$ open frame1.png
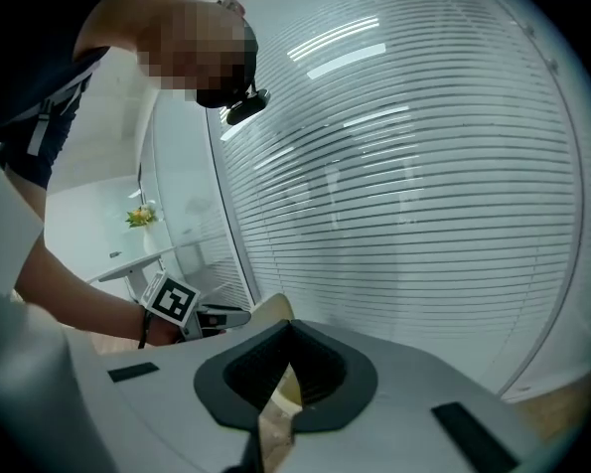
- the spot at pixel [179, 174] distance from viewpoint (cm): 59.7
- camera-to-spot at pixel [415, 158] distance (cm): 20.6
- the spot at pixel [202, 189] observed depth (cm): 52.8
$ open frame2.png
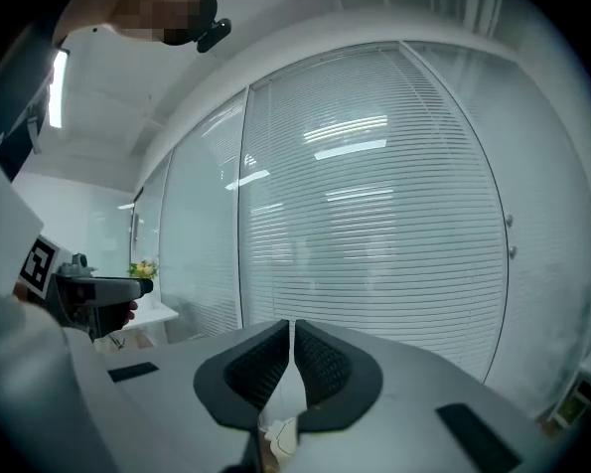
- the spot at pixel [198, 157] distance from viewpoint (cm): 76.0
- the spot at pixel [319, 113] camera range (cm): 50.5
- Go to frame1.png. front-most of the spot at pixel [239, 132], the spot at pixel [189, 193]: spot at pixel [239, 132]
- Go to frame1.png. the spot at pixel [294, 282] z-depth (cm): 45.5
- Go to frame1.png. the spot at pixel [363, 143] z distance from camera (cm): 24.4
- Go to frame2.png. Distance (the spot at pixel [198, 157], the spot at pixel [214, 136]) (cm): 15.7
